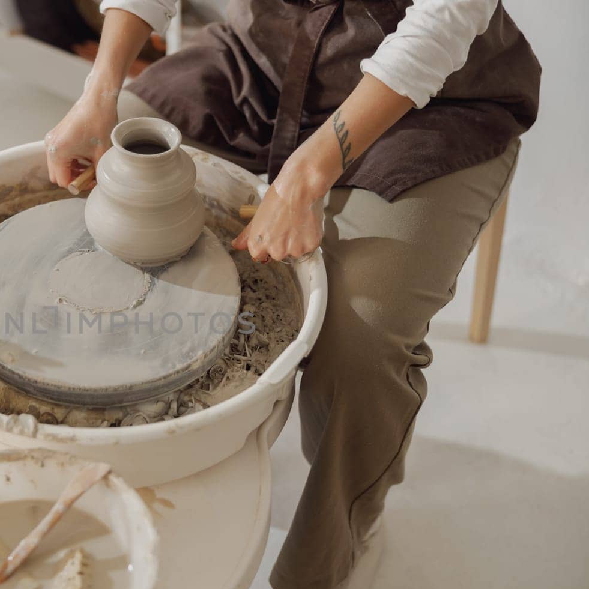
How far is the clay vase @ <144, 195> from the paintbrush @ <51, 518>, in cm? Roughly 35.4 cm.
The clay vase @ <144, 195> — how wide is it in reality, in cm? I'd put it at 11.6 cm.
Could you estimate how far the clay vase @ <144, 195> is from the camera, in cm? Roughly 140.7 cm.
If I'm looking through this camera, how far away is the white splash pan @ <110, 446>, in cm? 130.3 cm or so.
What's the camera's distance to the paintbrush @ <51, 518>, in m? 1.279 m.
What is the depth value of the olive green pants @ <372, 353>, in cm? Somewhere near 142.6 cm.
